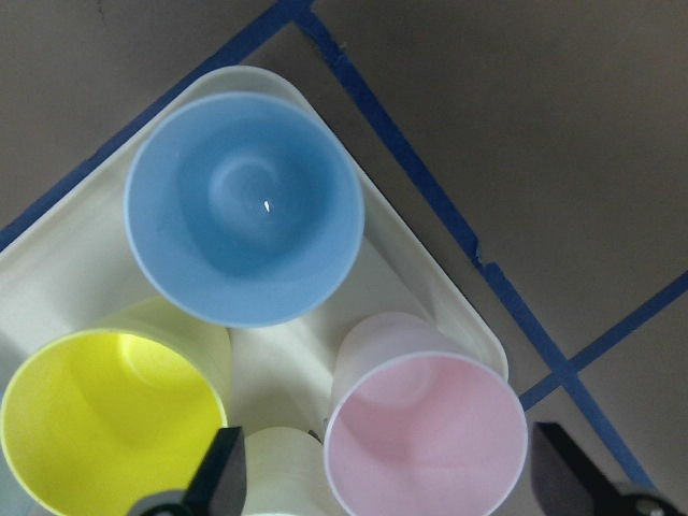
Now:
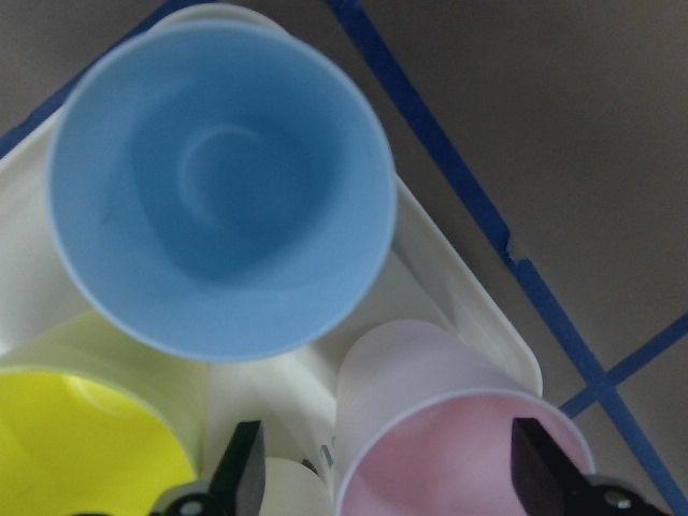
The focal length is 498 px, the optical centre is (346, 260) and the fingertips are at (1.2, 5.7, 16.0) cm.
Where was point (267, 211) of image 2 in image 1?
[277, 223]
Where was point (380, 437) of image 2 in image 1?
[361, 394]
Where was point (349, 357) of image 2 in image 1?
[345, 343]
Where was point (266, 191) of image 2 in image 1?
[276, 208]
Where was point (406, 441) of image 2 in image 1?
[387, 405]
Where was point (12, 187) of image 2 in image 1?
[84, 206]
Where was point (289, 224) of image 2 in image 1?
[295, 233]
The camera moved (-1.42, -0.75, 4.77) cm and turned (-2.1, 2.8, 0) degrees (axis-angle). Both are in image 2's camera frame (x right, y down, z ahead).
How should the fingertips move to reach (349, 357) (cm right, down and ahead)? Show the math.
In image 1: (345, 343)
Lens distortion: small
With the camera's turn undone = (345, 343) rotated by (2.1, -2.8, 0) degrees = (321, 324)
Parallax in y = 324 - 357 = -33 px
Pixels from centre = 324 - 260 = 64 px
Depth = (focal length × move down - pixels from centre × move ahead) / parallax = (498 × (-0.75) - 64 × 4.77) / (-33) = (-373.5 - 305.28) / (-33) = -678.78 / (-33) = 20.6 cm
Right of the camera = (x - centre x) × depth / focal length = (349 - 346) × 20.6 / 498 = 0.1 cm
Down from the camera = (y - centre y) × depth / focal length = (357 - 260) × 20.6 / 498 = 4.0 cm
Offset = (right, down, depth) - fingertips = (0.1, 4.0, 20.6) - (1.2, 5.7, 16.0) = (-1.1, -1.7, 4.6) cm
Is that point where the fingertips would close? no
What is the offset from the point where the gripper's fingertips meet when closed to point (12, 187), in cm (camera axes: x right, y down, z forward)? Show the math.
In image 1: (84, 206)
Lens distortion: small
With the camera's turn undone = (84, 206) rotated by (2.1, -2.8, 0) degrees = (51, 186)
Parallax in x = 51 - 12 = 39 px
Pixels from centre = 51 - 346 = -295 px
Depth = (focal length × move right - pixels from centre × move ahead) / parallax = (498 × (-1.42) - (-295) × 4.77) / 39 = (-707.16 - (-1407.15)) / 39 = 699.99 / 39 = 17.9 cm
Right of the camera = (x - centre x) × depth / focal length = (12 - 346) × 17.9 / 498 = -12.0 cm
Down from the camera = (y - centre y) × depth / focal length = (187 - 260) × 17.9 / 498 = -2.6 cm
Offset = (right, down, depth) - fingertips = (-12.0, -2.6, 17.9) - (1.2, 5.7, 16.0) = (-13.2, -8.3, 1.9) cm
Is that point where the fingertips would close? no
